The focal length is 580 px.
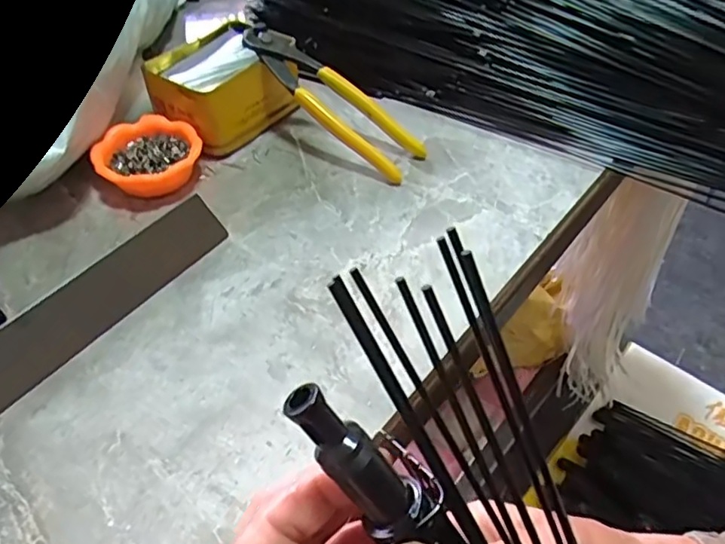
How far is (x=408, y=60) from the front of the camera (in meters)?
0.544

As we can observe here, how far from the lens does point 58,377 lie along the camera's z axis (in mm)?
332

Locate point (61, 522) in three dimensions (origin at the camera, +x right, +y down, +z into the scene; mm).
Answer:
(-141, 118, 274)

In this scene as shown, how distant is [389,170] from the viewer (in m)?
0.449

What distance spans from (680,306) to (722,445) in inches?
14.43

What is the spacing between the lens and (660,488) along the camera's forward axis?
3.340 feet

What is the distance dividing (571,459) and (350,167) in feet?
2.939

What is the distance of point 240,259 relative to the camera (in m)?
0.395

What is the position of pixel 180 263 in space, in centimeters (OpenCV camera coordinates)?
(-11.8, -0.6, 37.9)

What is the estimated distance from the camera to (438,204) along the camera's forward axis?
0.434 m

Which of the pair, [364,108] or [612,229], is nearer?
[364,108]

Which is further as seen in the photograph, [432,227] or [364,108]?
[364,108]

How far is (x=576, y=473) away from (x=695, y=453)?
246mm

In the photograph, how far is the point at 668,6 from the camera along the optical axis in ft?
1.848

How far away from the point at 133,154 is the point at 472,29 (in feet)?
1.081

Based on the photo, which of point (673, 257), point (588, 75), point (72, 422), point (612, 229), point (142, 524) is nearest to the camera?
point (142, 524)

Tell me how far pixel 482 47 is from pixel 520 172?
152mm

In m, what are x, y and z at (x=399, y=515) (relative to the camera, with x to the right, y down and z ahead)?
(0.013, 0.084, 0.200)

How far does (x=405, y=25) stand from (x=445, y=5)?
4.3 cm

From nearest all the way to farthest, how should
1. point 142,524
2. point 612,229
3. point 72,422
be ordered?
point 142,524 < point 72,422 < point 612,229

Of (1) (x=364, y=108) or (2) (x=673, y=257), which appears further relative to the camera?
(2) (x=673, y=257)

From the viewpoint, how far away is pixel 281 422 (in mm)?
308

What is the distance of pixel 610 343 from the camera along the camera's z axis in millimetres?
1095
